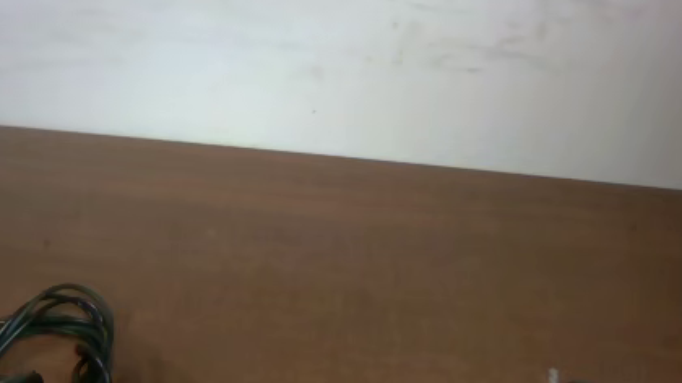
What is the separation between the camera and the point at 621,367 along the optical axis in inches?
13.80

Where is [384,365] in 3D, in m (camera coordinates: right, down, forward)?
(0.027, 0.111, 0.334)

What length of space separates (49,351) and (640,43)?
23.29 inches

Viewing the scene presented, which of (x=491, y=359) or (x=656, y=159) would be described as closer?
(x=491, y=359)

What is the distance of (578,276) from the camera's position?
44.2 cm

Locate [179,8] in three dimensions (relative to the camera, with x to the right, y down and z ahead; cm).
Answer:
(-17.7, -20.0, 57.1)

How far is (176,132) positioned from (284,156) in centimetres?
14.2

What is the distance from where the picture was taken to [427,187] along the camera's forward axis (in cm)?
57.1

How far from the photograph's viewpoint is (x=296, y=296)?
1.282 feet

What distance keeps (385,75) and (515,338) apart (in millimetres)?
323

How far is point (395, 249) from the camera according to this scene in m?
0.456

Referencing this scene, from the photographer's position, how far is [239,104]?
2.016ft

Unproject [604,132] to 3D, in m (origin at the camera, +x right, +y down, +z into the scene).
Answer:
(0.285, -0.064, 0.591)

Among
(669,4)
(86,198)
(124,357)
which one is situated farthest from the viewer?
(669,4)

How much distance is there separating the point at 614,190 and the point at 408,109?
242mm

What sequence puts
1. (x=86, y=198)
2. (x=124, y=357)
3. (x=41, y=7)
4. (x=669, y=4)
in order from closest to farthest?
(x=124, y=357), (x=86, y=198), (x=669, y=4), (x=41, y=7)

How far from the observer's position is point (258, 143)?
635 millimetres

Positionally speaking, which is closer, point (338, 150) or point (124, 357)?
point (124, 357)

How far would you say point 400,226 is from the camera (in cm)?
49.2

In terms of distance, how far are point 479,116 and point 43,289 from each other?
0.462m

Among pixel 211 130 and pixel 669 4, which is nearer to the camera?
pixel 669 4

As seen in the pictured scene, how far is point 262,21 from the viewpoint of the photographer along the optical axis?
571 millimetres

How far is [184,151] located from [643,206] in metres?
0.506
